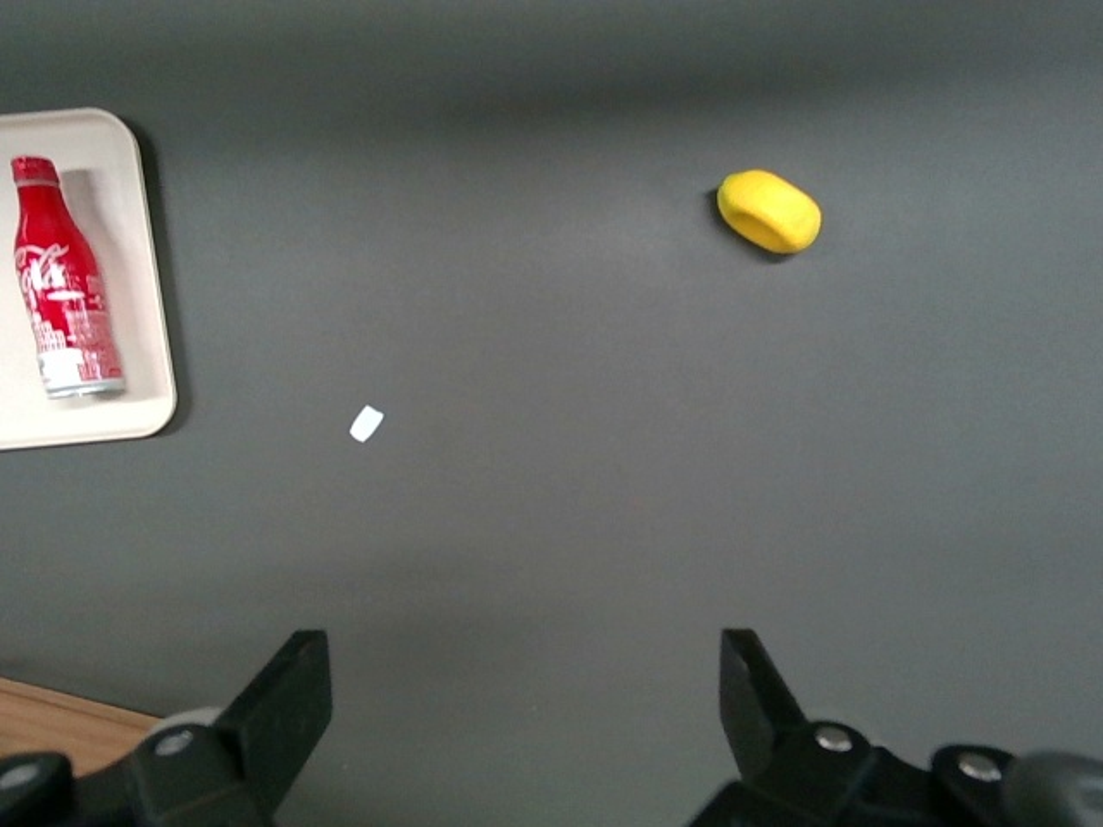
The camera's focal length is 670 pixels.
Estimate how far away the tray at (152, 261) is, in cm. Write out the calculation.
True size ~ 27.6 cm
Edges: (88, 109), (88, 441)
Apparent size = 441 - 109 = 332 px
Distance = focal length * true size / apparent size = 670 * 27.6 / 332 = 55.7 cm
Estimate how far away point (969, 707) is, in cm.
60.2
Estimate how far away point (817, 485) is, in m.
0.583
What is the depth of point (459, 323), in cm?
56.5
